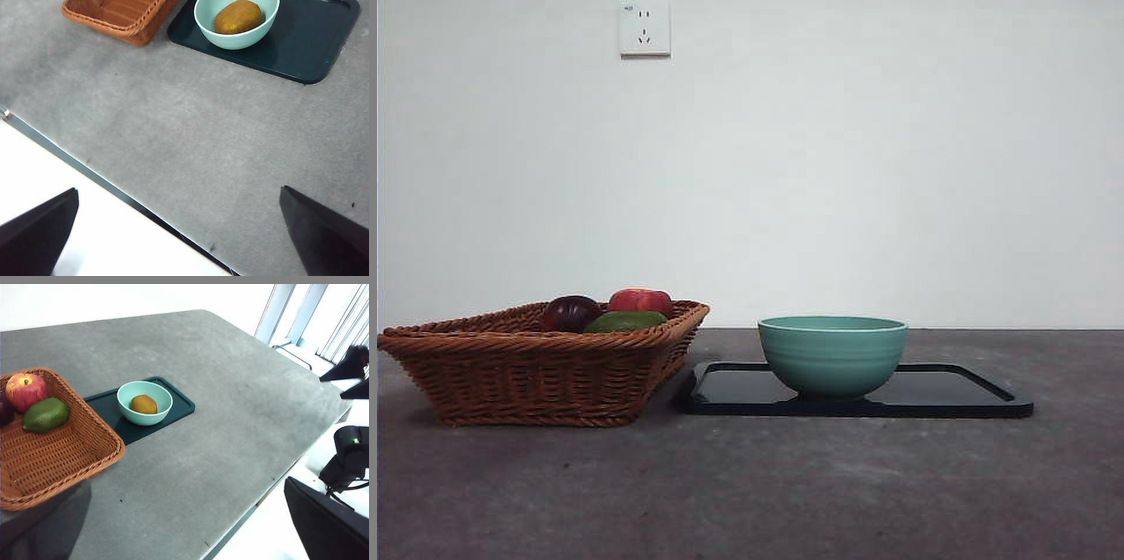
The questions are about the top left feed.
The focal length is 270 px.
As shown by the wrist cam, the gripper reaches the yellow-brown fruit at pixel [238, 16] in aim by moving up.
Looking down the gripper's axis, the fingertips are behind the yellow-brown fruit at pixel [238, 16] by 0.322 meters.
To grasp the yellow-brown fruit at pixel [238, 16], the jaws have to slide right.
